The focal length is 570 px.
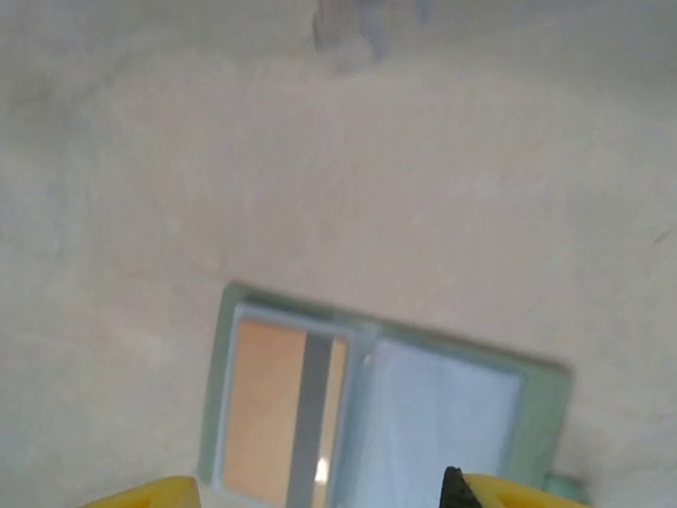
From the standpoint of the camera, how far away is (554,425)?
221mm

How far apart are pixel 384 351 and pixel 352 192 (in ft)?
0.234

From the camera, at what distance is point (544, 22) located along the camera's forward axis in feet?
0.716

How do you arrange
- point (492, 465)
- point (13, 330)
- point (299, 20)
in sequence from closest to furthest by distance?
point (492, 465) < point (299, 20) < point (13, 330)

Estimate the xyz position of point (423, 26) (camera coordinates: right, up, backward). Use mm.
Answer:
(34, 92, -236)

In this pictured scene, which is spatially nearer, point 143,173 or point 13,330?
point 143,173

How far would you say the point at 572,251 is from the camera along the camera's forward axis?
0.217 meters

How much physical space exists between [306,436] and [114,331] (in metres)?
0.127

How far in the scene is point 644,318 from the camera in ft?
0.682

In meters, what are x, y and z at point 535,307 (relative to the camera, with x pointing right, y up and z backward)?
(0.077, -0.021, -0.222)

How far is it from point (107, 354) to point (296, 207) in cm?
14.5

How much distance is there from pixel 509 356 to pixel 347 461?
0.290 feet

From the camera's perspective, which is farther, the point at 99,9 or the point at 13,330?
the point at 13,330

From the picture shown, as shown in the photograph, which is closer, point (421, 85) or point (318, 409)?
point (421, 85)

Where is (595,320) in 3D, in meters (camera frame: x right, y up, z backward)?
(0.096, -0.025, -0.214)

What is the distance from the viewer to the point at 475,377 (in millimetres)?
232

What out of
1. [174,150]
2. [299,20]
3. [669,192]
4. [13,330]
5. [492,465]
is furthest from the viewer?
[13,330]

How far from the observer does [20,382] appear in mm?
340

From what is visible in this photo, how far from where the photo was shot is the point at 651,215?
0.206 m

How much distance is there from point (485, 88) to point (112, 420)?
25.9 centimetres

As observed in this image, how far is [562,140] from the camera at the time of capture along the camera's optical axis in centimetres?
21.7

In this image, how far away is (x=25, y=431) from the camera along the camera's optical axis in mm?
340
